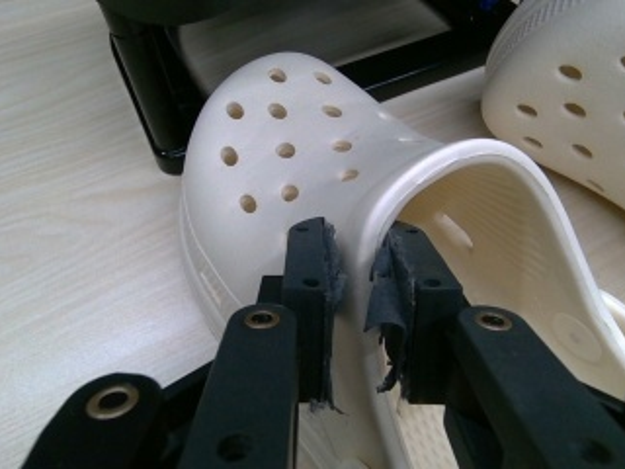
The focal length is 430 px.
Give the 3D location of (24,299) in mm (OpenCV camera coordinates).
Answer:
(-131, 30, 193)

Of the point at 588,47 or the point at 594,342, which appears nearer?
the point at 594,342

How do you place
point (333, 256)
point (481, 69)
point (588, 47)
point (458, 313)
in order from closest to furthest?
point (458, 313)
point (333, 256)
point (588, 47)
point (481, 69)

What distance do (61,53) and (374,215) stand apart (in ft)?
0.980

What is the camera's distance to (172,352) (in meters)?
0.180

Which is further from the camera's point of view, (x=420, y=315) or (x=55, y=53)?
(x=55, y=53)

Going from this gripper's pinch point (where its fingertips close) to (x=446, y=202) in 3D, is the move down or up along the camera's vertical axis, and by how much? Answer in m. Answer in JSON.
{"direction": "up", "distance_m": 0.020}

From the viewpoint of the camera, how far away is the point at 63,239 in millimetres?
211

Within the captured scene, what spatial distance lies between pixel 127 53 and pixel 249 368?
6.52 inches

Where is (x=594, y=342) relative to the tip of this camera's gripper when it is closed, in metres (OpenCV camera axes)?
(0.069, 0.023, 0.005)

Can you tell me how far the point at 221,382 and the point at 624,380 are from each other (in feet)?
0.386

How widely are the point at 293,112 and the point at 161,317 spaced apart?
0.106m

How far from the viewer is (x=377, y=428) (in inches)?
3.32

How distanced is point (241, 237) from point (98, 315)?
0.094 m

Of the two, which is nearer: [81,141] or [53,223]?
[53,223]

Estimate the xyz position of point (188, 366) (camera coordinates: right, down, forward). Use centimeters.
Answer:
(-5.2, 5.5, 17.7)

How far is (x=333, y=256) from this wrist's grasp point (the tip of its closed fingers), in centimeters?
1.9

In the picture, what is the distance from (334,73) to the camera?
0.583ft

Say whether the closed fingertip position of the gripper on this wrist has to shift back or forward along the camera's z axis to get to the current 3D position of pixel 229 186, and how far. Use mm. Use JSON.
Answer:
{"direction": "forward", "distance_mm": 38}

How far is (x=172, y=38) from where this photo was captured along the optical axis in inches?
11.89

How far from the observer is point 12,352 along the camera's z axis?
0.592 ft

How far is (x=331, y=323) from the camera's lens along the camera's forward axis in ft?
0.272

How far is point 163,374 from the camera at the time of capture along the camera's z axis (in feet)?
0.574

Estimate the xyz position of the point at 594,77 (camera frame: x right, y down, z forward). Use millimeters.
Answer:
(117, -65, 172)

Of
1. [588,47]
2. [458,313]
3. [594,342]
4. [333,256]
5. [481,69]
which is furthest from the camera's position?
[481,69]

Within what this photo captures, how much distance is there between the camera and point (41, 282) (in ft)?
0.649

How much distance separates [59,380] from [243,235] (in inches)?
4.19
